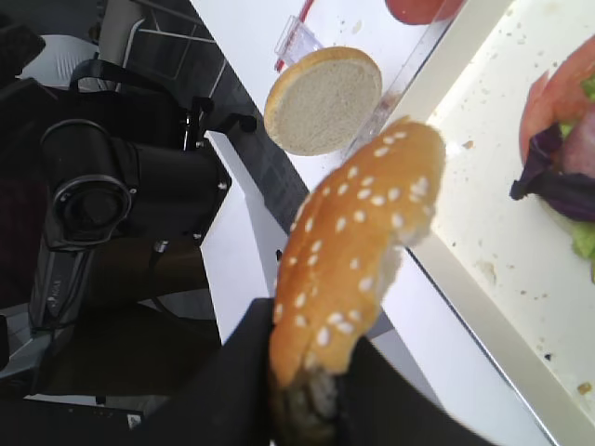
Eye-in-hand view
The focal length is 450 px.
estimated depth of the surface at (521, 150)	8.9 in
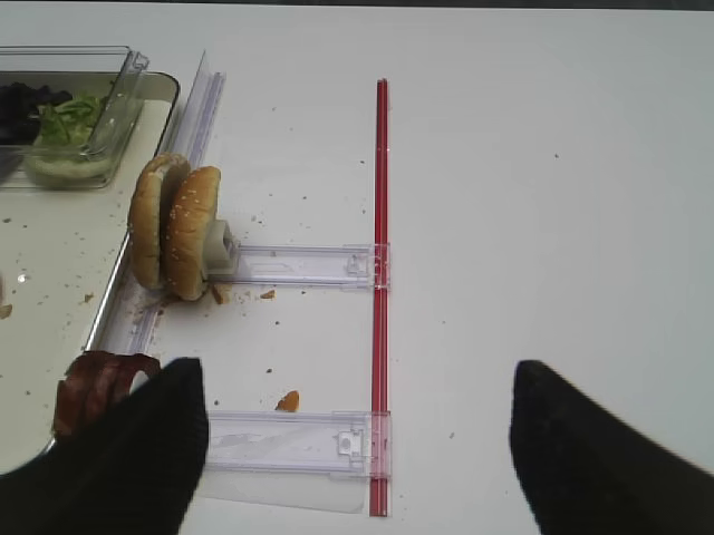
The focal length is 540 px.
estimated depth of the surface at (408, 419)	13.5 in
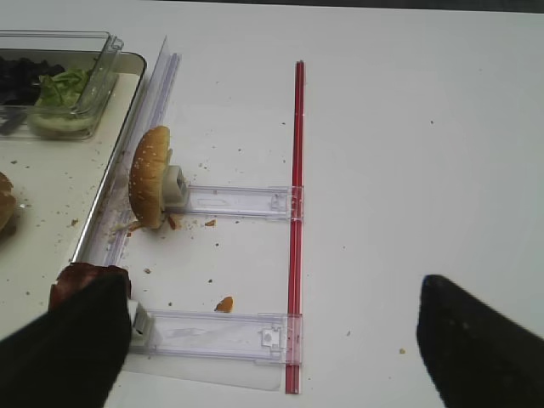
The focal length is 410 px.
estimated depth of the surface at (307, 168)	17.3 in
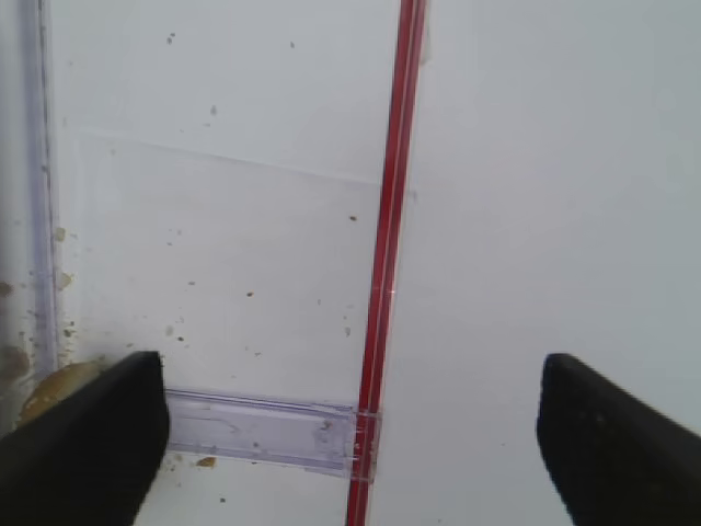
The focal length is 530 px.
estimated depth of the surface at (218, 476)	11.3 in
